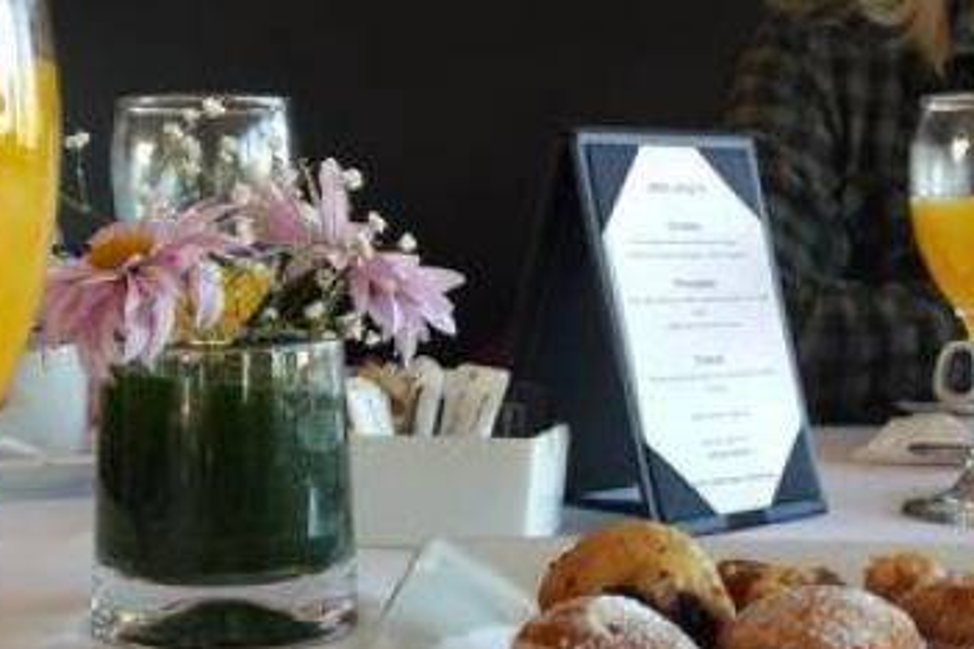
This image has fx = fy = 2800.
I'd like to know the width of the menu card at (x=670, y=331). I need it in millimeters.
99 millimeters

How long would a straight line from the clear glass vase at (x=226, y=500) to the flower arrangement at (x=248, y=275) be (millimeters)?
69 millimeters

Actual length of the menu card at (x=670, y=331), please. I need it in millimeters.
151 millimeters

Which sits further from the lens, the menu card at (x=670, y=331) or the flower arrangement at (x=248, y=275)?
the menu card

So how far away from us is the clear glass vase at (x=226, y=500) in this picture (millimeters)?
819 millimeters

